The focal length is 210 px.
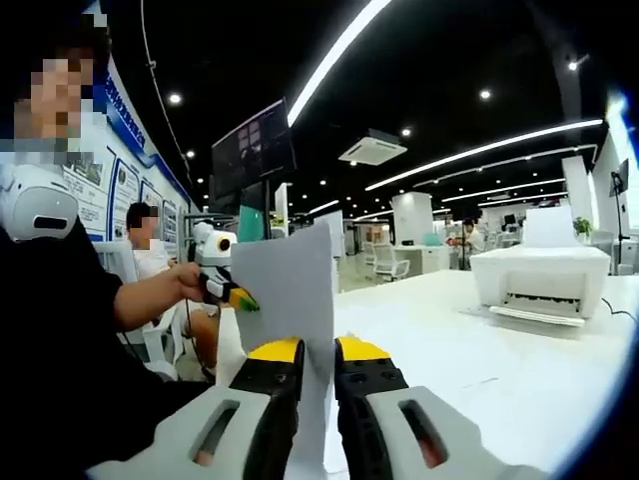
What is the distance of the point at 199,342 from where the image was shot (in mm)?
981

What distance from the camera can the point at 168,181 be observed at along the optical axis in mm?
3008

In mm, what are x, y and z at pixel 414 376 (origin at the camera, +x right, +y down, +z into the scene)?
(140, 194, 237)

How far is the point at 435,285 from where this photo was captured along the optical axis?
2.496ft

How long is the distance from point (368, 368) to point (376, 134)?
3486mm

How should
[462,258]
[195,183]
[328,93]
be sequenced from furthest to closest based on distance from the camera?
[195,183], [462,258], [328,93]

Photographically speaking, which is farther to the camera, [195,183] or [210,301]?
[195,183]

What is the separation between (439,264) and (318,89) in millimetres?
3298

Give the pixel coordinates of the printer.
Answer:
[539,285]

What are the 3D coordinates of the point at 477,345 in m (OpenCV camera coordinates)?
(0.289, 0.186, 0.266)

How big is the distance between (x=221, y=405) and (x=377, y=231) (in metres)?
5.51

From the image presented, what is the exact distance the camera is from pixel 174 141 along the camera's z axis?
262.7 centimetres

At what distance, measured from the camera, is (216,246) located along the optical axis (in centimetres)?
34.3

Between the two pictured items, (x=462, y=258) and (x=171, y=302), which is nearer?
(x=171, y=302)

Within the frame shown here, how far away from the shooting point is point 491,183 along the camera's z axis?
4.23 metres

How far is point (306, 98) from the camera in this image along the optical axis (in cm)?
195.6

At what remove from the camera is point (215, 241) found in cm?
34.1

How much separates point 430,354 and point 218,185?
1.24 m
